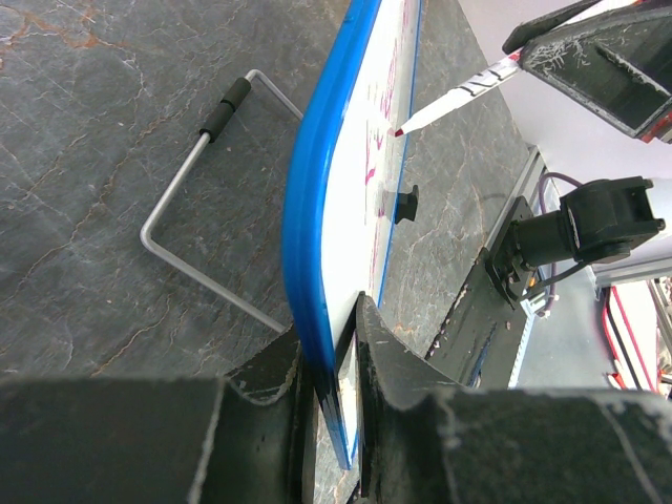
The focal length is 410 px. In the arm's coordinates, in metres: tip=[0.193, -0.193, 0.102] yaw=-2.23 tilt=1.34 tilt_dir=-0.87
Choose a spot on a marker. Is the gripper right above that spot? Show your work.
Marker: pixel (488, 79)
Where the gripper would land: (213, 343)
Offset right in the image ≈ 0.062 m
Offset up in the image ≈ 0.118 m
Image right, in the arm's axes = (cos(yaw), sin(yaw)) = (cos(-2.23), sin(-2.23)) = (-0.612, -0.790)
Image up, in the arm's axes = (-sin(yaw), cos(yaw)) = (0.790, -0.612)
Move = offset right × image right + offset up × image up = 0.062 × (-0.612, -0.790) + 0.118 × (0.790, -0.612) = (0.055, -0.121) m
Target = tip + move = (0.193, -0.193) + (0.055, -0.121) = (0.248, -0.314) m
Length of the move = √(0.055² + (-0.121)²) = 0.133 m
Lined up (within 0.02 m)? 0.133 ≥ 0.02, so no
